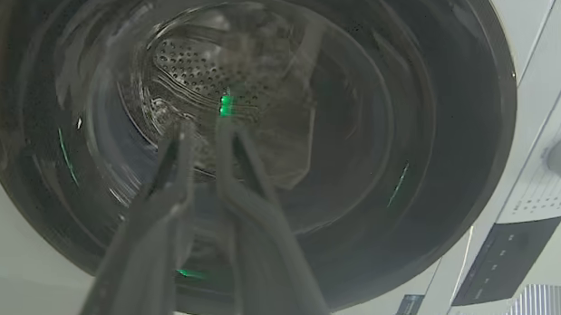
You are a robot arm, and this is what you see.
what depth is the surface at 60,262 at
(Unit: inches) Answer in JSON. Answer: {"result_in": 23.9}
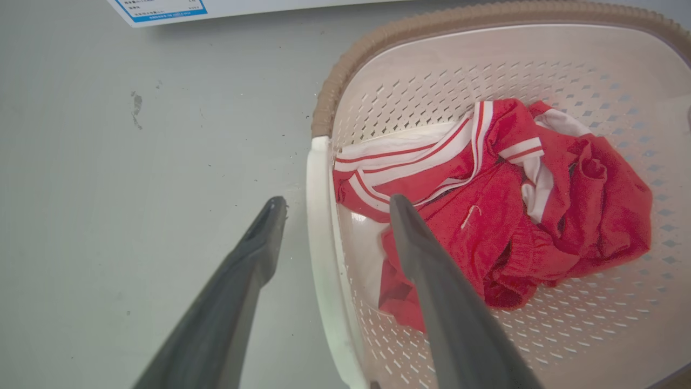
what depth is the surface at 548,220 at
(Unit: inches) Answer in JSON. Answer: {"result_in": 9.0}
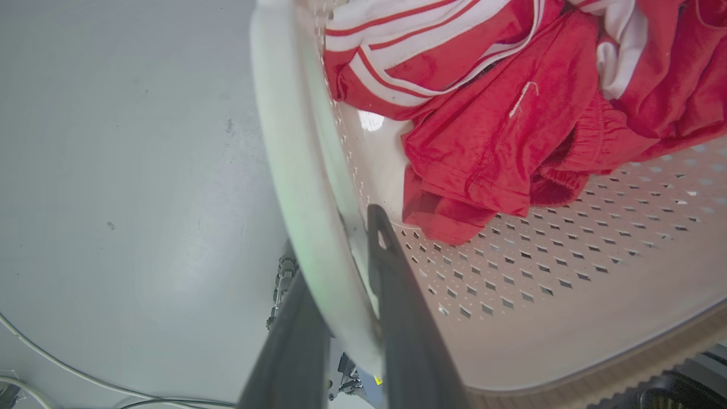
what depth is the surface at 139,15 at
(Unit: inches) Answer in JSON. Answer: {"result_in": 14.3}
